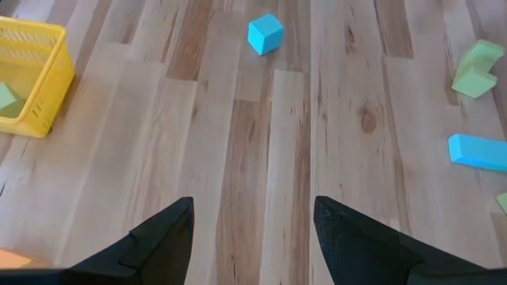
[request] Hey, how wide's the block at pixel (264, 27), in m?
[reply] Side to side, the width of the block at pixel (264, 27) is about 0.044 m.
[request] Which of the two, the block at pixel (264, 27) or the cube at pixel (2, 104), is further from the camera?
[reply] Given the block at pixel (264, 27) and the cube at pixel (2, 104), the farther one from the lens is the block.
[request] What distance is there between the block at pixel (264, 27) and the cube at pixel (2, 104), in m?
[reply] The block at pixel (264, 27) and the cube at pixel (2, 104) are 0.291 m apart.
